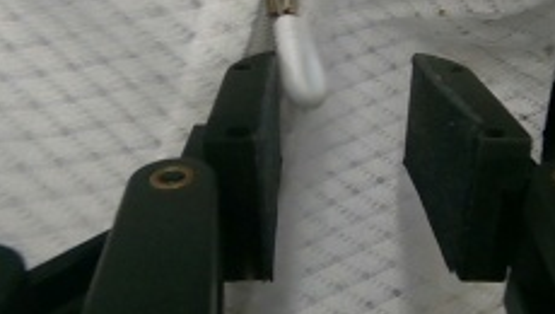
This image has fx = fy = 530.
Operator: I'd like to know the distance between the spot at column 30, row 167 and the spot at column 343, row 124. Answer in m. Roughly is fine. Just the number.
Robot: 0.09
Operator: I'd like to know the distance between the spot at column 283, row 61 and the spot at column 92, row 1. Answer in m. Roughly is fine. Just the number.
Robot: 0.06
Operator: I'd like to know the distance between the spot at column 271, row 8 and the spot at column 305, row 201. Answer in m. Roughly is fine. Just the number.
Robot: 0.06
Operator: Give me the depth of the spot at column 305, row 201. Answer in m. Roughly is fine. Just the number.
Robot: 0.15
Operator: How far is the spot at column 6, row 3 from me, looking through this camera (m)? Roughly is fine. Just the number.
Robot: 0.15
